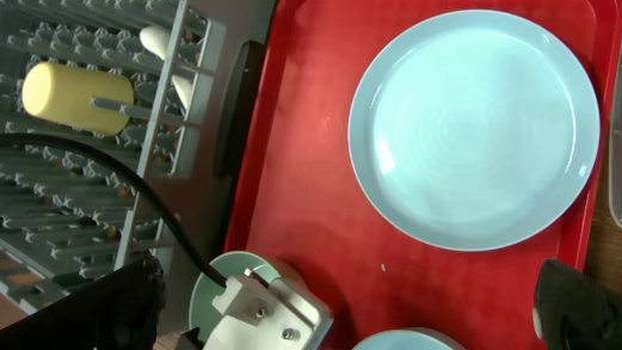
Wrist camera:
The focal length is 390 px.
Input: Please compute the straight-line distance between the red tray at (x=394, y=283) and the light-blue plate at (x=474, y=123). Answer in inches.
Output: 5.7in
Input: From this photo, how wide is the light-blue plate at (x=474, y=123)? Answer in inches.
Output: 7.3in
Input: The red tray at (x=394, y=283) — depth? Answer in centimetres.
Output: 31.8cm
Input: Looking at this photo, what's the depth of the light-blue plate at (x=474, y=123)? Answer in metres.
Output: 0.307m
